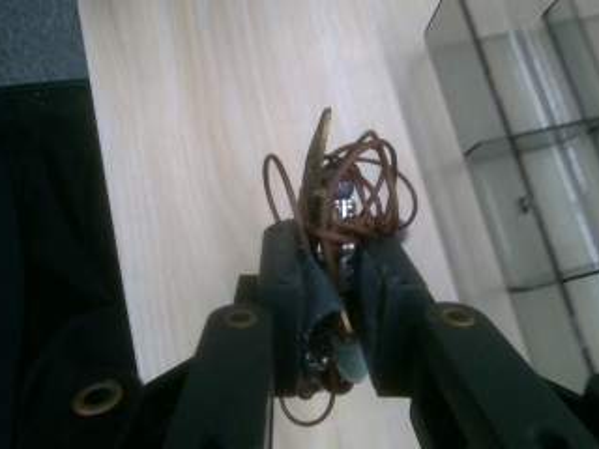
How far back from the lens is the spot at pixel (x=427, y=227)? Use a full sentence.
Along the camera's viewing axis, the spot at pixel (x=427, y=227) is 7.2 inches out.
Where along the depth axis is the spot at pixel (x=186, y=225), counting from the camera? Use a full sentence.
Along the camera's viewing axis, the spot at pixel (x=186, y=225) is 7.0 inches out.
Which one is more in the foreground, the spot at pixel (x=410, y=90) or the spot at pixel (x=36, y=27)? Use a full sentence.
Of the spot at pixel (x=410, y=90) and the spot at pixel (x=36, y=27), the shallower in depth is the spot at pixel (x=410, y=90).
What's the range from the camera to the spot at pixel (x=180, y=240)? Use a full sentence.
The range from the camera to the spot at pixel (x=180, y=240) is 6.9 inches.
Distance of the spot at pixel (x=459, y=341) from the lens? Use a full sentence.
The distance from the camera to the spot at pixel (x=459, y=341) is 2.5 inches.
